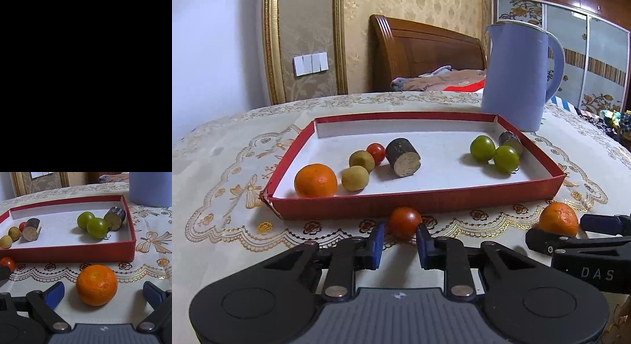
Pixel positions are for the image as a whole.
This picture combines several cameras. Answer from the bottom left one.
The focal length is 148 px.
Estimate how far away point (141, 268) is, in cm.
18.9
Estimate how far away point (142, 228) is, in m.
0.270
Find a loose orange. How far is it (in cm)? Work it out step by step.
Pixel: (97, 284)
Opposite edges: (76, 285), (117, 285)
Size in the image = 117 - 76 = 41 px
True size: about 4.0 cm
Distance from the camera = focal length * true size / size in the image = 148 * 4.0 / 41 = 14.4 cm
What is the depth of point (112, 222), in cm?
25.8
